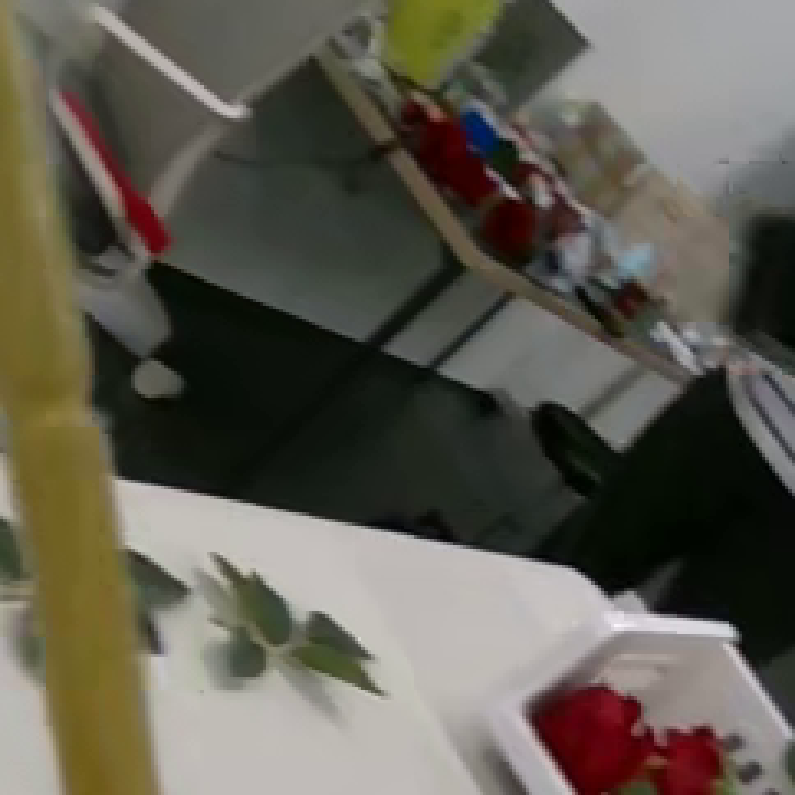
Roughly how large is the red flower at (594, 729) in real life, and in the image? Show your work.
Real span ≈ 6.3 cm
Endpoints: (571, 694), (628, 779)
Span in the image = sqrt((628 - 571)^2 + (779 - 694)^2) = 102 px
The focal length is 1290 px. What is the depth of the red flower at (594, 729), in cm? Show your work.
Distance from the camera = focal length * real span / span in the image = 1290 * 6.3 / 102 = 79.7 cm
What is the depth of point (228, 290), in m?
3.19
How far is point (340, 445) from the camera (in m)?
3.10
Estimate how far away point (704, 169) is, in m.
3.53
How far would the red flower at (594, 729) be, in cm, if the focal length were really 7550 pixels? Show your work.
Distance from the camera = focal length * real span / span in the image = 7550 * 6.3 / 102 = 466.3 cm
